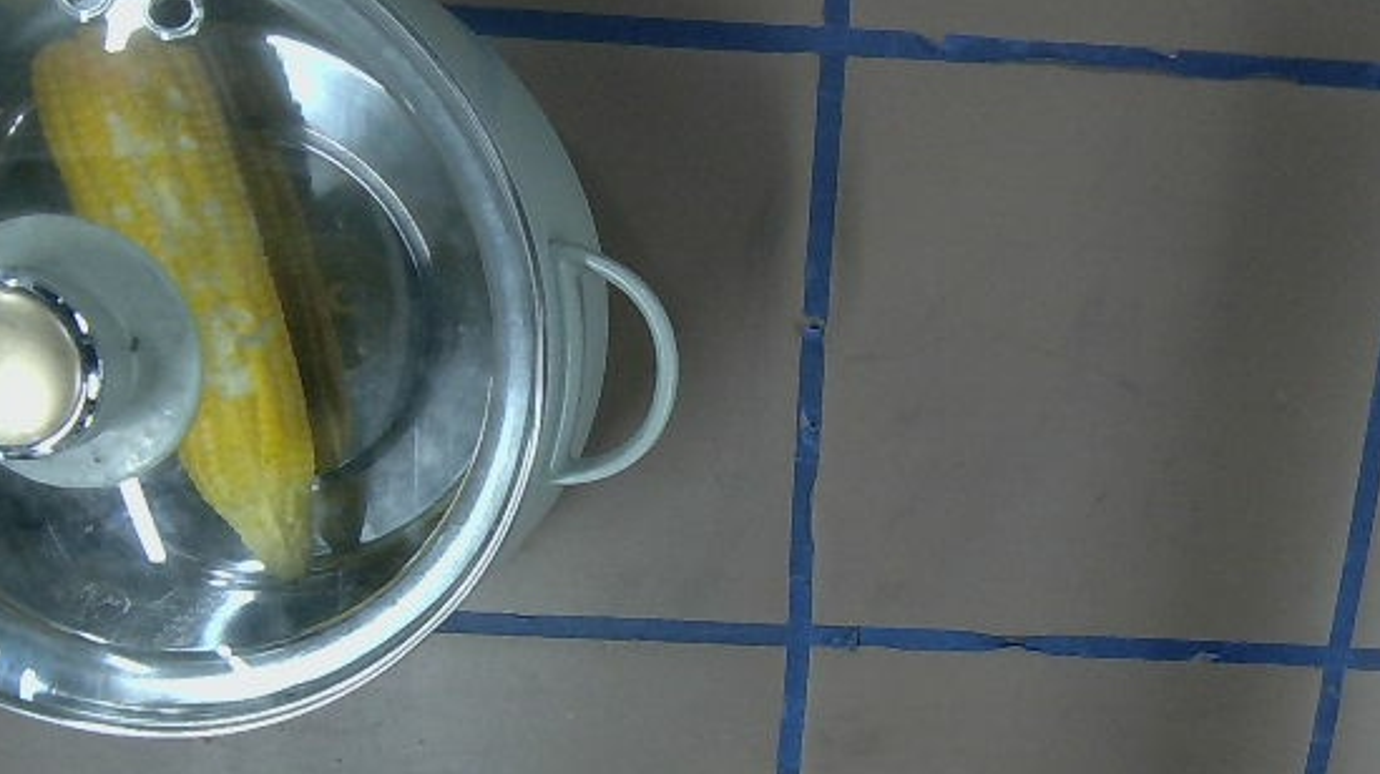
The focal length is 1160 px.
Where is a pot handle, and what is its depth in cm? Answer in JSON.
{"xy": [629, 368], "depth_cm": 46.7}
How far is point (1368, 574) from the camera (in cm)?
50.1
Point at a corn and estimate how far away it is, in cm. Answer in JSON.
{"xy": [194, 262], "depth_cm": 36.4}
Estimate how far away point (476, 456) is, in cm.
35.1
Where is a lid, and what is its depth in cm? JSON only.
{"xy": [380, 466], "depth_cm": 41.9}
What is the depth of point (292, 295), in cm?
40.3
